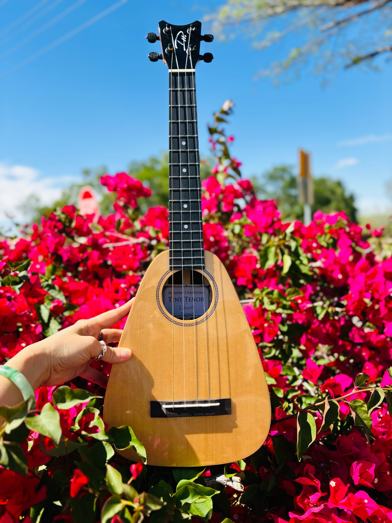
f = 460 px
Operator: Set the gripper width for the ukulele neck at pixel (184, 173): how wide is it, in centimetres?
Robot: 4.3 cm
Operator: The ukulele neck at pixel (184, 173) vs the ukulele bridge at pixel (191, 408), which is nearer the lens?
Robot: The ukulele bridge
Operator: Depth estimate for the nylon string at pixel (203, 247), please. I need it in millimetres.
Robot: 624 mm
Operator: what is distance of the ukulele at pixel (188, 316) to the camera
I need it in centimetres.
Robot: 61.6 cm
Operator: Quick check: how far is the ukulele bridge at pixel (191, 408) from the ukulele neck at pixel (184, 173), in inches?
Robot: 12.7 in
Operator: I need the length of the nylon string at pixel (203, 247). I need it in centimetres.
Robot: 47.0 cm
